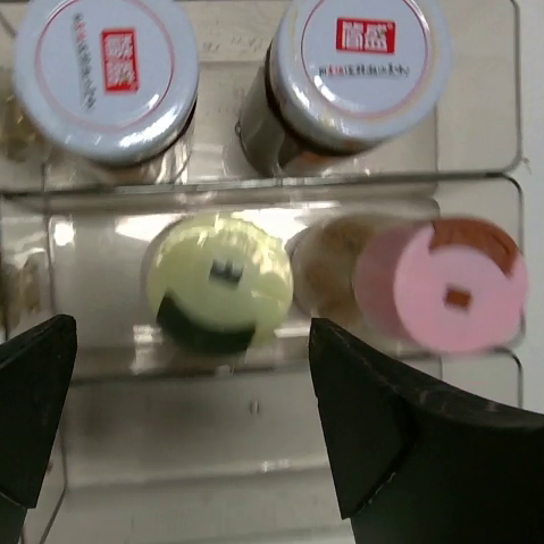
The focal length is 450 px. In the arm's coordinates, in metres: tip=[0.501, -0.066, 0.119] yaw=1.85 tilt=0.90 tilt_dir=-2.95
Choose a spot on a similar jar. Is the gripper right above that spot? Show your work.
Similar jar: at (437, 284)
Where the gripper would land: (190, 327)
Error right in the picture ≈ 0.080 m
Error up in the picture ≈ 0.014 m
Picture right, in the arm's axes = (cos(yaw), sin(yaw)) = (cos(1.85), sin(1.85)) = (-0.276, 0.961)
Picture up, in the arm's axes = (-sin(yaw), cos(yaw)) = (-0.961, -0.276)
Move = error right × picture right + error up × picture up = 0.080 × (-0.276, 0.961) + 0.014 × (-0.961, -0.276) = (-0.036, 0.073) m
Goal = tip + move = (0.501, -0.066) + (-0.036, 0.073) = (0.465, 0.007) m
Distance to move = √((-0.036)² + 0.073²) = 0.081 m
Lined up (within 0.02 m)? 0.081 ≥ 0.02, so no
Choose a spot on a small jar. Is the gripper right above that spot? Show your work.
Small jar: at (107, 68)
Where the gripper would land: (190, 327)
Error right in the picture ≈ -0.028 m
Error up in the picture ≈ 0.085 m
Picture right, in the arm's axes = (cos(yaw), sin(yaw)) = (cos(1.85), sin(1.85)) = (-0.276, 0.961)
Picture up, in the arm's axes = (-sin(yaw), cos(yaw)) = (-0.961, -0.276)
Move = error right × picture right + error up × picture up = -0.028 × (-0.276, 0.961) + 0.085 × (-0.961, -0.276) = (-0.074, -0.050) m
Goal = tip + move = (0.501, -0.066) + (-0.074, -0.050) = (0.427, -0.116) m
Distance to move = √((-0.074)² + (-0.050)²) = 0.089 m
Lined up (within 0.02 m)? 0.089 ≥ 0.02, so no
